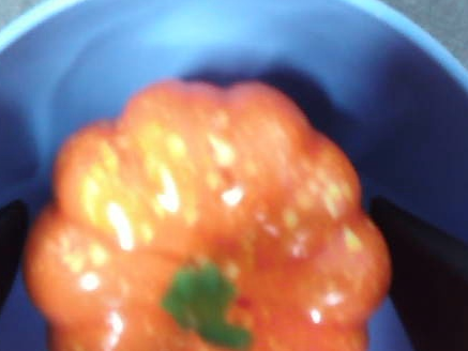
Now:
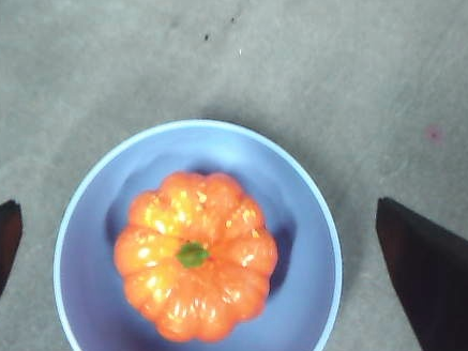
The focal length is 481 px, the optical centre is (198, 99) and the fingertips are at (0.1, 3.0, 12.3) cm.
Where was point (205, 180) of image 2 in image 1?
[226, 104]
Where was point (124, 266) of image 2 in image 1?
[43, 310]
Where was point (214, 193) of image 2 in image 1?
[252, 141]
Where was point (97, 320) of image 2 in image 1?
out of view
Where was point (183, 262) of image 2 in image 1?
[180, 317]
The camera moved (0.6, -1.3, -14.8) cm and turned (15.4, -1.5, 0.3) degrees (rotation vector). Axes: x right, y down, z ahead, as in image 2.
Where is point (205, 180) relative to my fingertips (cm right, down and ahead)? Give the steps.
Same point in image 1: (226, 104)
Lens distortion: small
Without the rotation = (226, 104) rotated by (-15.4, 1.5, -0.3) degrees = (240, 237)
Shift in y = 237 - 180 = 57 px
Pixels from centre = 237 - 99 = 138 px
Depth = (focal length * move down - pixels from centre * move ahead) / shift = (481 * (-1.3) - 138 * (-14.8)) / 57 = (-625.3 - (-2042.4)) / 57 = 1417.1 / 57 = 24.9 cm
Right of the camera = (x - centre x) * depth / focal length = (205 - 198) * 24.9 / 481 = 0.4 cm
Down from the camera = (y - centre y) * depth / focal length = (180 - 99) * 24.9 / 481 = 4.2 cm
From the fingertips = (right, down, depth) - fingertips = (0.4, 4.2, 24.9) - (0.1, 3.0, 12.3) = (0.3, 1.2, 12.6) cm
Between the fingers? no
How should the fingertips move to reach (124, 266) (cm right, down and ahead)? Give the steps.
Same point in image 1: (43, 310)
Lens distortion: small
Without the rotation = (43, 310) rotated by (-15.4, 1.5, -0.3) degrees = (32, 488)
Shift in y = 488 - 266 = 222 px
Pixels from centre = 488 - 99 = 389 px
Depth = (focal length * move down - pixels from centre * move ahead) / shift = (481 * (-1.3) - 389 * (-14.8)) / 222 = (-625.3 - (-5757.2)) / 222 = 5131.9 / 222 = 23.1 cm
Right of the camera = (x - centre x) * depth / focal length = (124 - 198) * 23.1 / 481 = -3.6 cm
Down from the camera = (y - centre y) * depth / focal length = (266 - 99) * 23.1 / 481 = 8.0 cm
From the fingertips = (right, down, depth) - fingertips = (-3.6, 8.0, 23.1) - (0.1, 3.0, 12.3) = (-3.7, 5.0, 10.8) cm
Between the fingers? no
